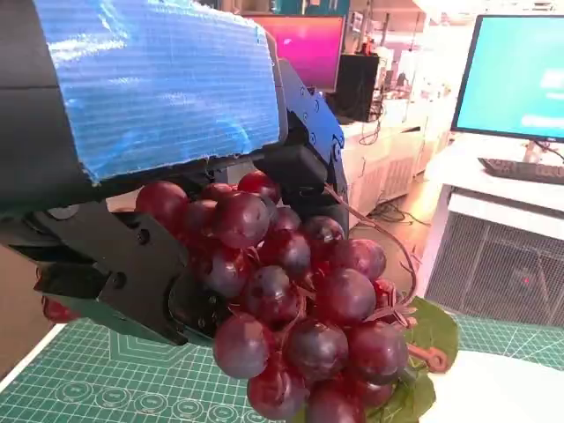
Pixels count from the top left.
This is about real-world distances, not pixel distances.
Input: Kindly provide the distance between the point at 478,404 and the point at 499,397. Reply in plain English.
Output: Straight line: 0.7 inches.
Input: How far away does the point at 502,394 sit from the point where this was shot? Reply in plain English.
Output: It's roughly 11.5 inches from the lens.
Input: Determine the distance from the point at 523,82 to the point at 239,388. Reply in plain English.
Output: It's about 42.9 inches.
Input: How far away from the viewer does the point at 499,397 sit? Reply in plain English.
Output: 11.4 inches, roughly.
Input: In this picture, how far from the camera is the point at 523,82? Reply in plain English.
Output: I'd estimate 37.4 inches.
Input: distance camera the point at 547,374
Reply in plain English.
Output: Somewhere near 11.4 inches.
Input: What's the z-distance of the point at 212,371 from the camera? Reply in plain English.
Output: The camera is 12.8 inches from the point at 212,371.
